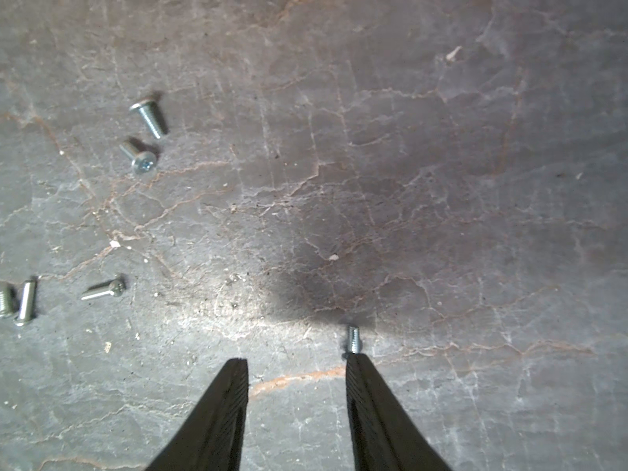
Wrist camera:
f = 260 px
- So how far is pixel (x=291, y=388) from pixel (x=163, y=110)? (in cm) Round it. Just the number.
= 14
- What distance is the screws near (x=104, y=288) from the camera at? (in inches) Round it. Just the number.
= 5
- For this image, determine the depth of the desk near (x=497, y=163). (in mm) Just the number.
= 120
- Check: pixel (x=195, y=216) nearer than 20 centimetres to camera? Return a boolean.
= True
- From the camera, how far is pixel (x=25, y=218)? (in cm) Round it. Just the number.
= 13
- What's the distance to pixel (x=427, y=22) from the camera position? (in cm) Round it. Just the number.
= 11
